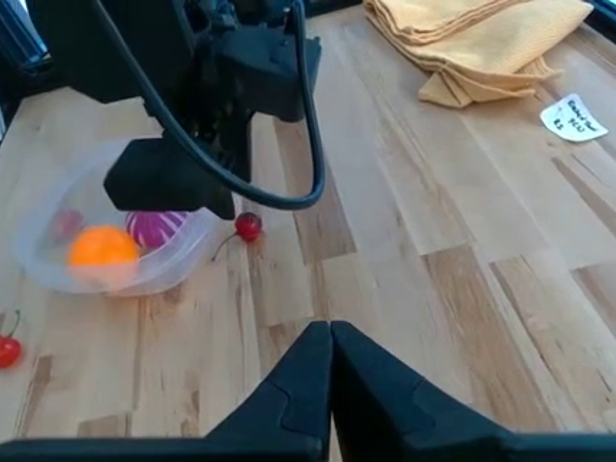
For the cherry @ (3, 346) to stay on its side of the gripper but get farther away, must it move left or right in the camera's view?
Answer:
left
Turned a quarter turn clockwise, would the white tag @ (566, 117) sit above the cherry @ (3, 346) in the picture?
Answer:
no
